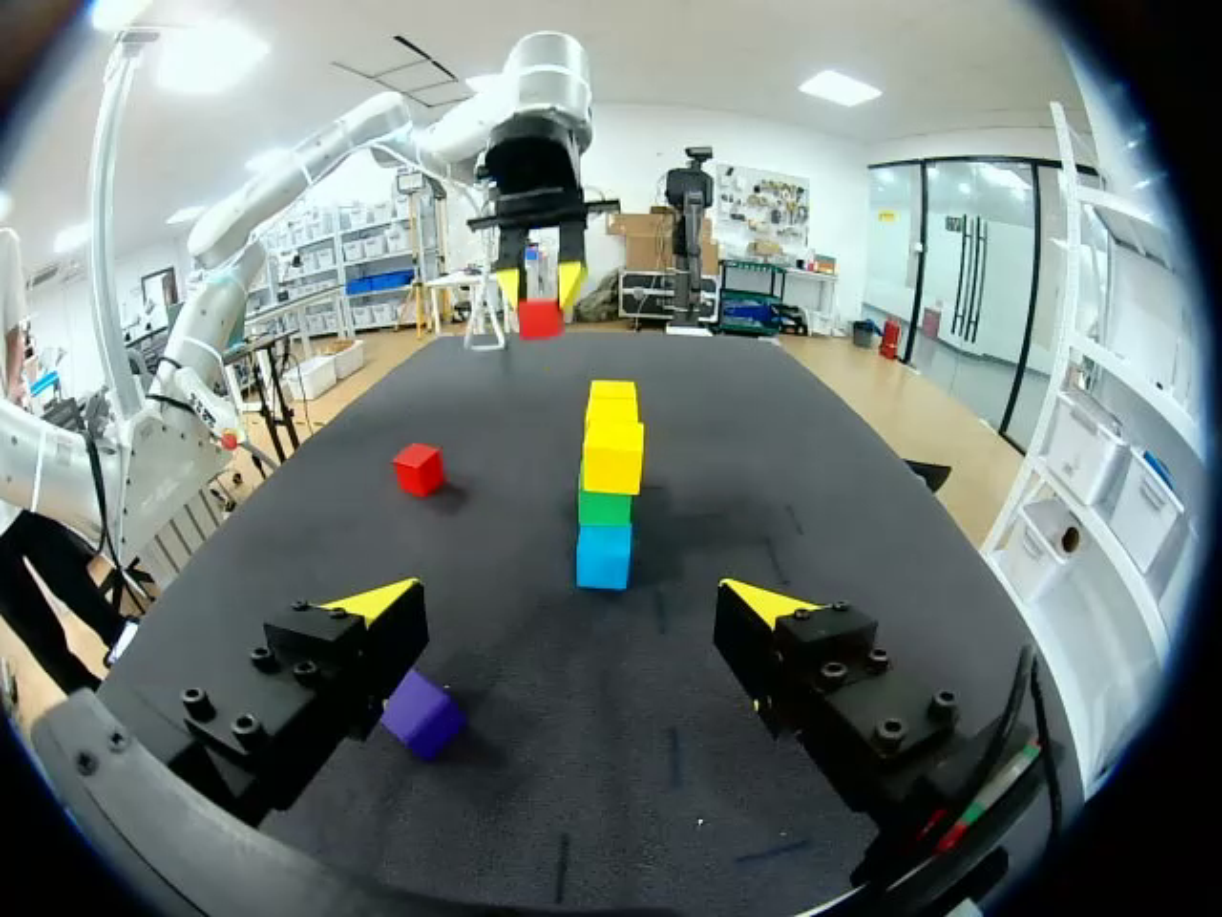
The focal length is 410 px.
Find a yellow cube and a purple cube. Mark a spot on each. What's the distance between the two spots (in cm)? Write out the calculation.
Yellow cube: at (613, 453), depth ≈ 20.4 cm
Purple cube: at (422, 715), depth ≈ 12.8 cm
Difference across the image ≈ 13.3 cm
Depth difference = 20.4 - 12.8 = 7.6 cm
Distance = √(difference across the image² + depth difference²) = √(13.3² + 7.6²) = 15.3 cm
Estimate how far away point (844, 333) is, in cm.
410.2
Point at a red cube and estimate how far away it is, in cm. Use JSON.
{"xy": [417, 467], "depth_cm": 29.8}
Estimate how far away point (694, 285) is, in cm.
246.2
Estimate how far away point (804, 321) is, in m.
3.922
